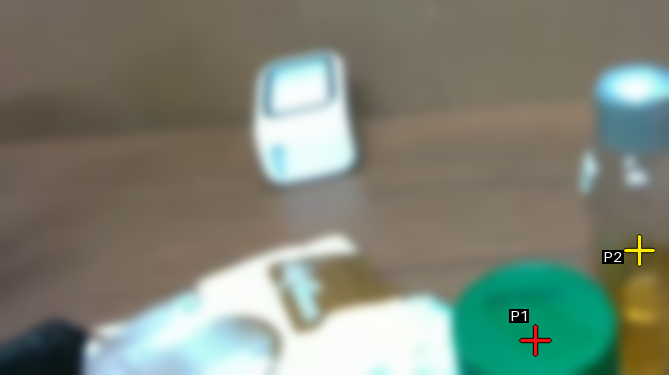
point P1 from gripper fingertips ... 0.142 meters
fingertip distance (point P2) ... 0.169 meters
